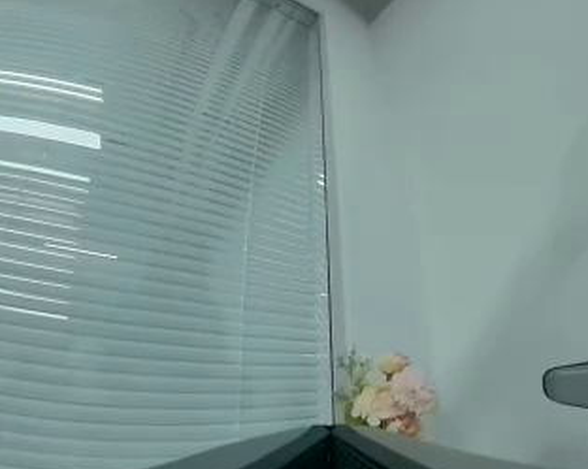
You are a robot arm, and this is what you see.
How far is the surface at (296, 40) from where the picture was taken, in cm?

around 89.6 centimetres

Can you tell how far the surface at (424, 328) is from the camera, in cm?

around 58.8 centimetres

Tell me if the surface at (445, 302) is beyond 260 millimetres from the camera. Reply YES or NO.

YES

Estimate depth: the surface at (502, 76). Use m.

around 0.606 metres

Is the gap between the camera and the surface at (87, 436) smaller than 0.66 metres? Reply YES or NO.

YES

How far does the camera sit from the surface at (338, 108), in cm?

around 77.5 centimetres

